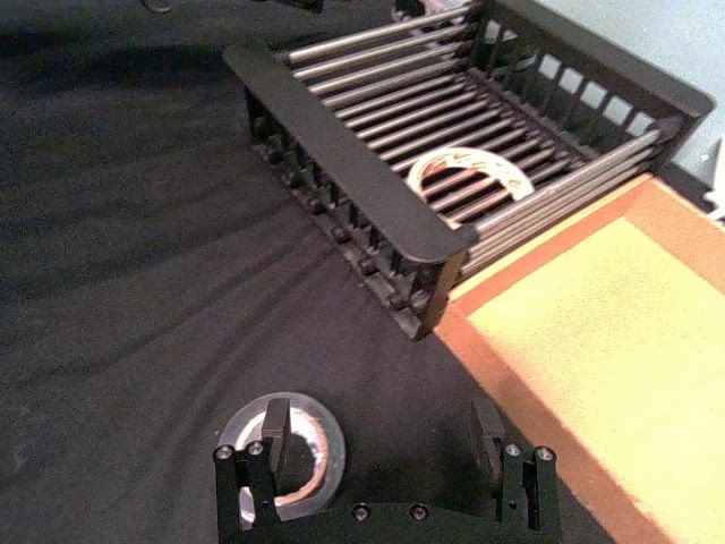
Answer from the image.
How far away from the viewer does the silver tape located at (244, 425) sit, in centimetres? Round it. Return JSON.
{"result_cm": 22}
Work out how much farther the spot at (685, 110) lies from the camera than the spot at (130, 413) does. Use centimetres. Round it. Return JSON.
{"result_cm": 6}
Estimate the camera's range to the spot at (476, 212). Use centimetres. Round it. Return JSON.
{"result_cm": 33}
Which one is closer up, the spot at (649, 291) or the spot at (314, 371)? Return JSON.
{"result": "spot at (314, 371)"}
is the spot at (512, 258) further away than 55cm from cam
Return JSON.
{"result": false}
